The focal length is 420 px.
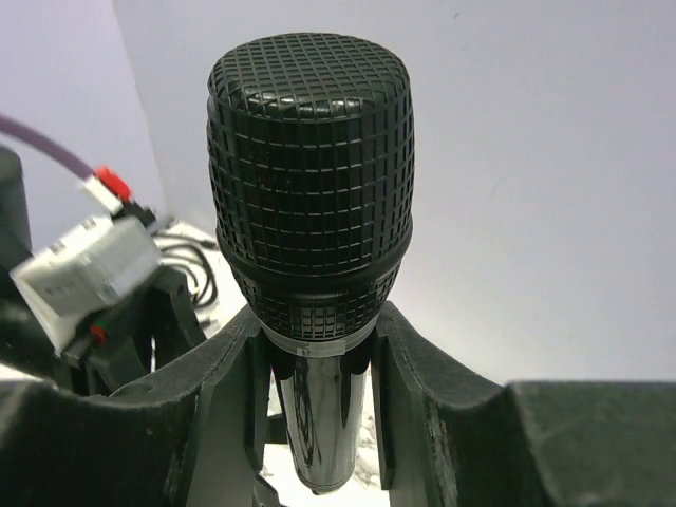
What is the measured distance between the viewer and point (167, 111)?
2.454 ft

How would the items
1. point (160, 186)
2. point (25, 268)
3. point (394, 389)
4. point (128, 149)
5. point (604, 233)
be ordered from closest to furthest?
point (394, 389) → point (25, 268) → point (604, 233) → point (128, 149) → point (160, 186)

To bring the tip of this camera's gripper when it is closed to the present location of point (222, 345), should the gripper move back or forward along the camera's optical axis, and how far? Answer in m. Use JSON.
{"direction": "back", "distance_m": 0.051}

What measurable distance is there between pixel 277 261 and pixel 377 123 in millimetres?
32

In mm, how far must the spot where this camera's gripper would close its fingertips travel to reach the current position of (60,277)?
118

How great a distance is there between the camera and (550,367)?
577 millimetres

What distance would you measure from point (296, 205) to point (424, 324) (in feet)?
2.075

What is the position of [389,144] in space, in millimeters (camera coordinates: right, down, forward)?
(8, -19, 70)

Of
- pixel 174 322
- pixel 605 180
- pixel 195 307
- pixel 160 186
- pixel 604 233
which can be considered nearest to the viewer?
pixel 174 322

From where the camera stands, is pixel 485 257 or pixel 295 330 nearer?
pixel 295 330

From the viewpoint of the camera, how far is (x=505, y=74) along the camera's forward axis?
1.349 feet

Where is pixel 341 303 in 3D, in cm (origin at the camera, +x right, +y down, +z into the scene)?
(0.0, 1.0, 8.9)

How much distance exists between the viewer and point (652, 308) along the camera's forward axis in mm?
454

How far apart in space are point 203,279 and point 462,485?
786 mm

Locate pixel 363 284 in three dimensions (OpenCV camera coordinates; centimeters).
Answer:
(0.5, 0.6, 8.6)

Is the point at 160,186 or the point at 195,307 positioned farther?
the point at 160,186

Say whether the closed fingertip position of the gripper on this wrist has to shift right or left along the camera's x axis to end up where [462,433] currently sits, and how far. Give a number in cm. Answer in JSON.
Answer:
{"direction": "right", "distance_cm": 1.9}

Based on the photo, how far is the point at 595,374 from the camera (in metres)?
0.542

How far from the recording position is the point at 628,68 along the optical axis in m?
0.354

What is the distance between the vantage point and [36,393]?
38 millimetres

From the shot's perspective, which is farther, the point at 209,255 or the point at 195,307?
the point at 209,255

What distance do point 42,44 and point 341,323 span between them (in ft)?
2.463

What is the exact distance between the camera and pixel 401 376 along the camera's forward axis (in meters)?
0.080

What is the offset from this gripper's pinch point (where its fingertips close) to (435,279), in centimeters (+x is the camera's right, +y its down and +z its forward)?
(14.6, 1.5, 46.2)

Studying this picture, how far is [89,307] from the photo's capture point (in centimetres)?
18.9

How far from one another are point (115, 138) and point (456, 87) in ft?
2.063

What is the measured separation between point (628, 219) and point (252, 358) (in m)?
0.450
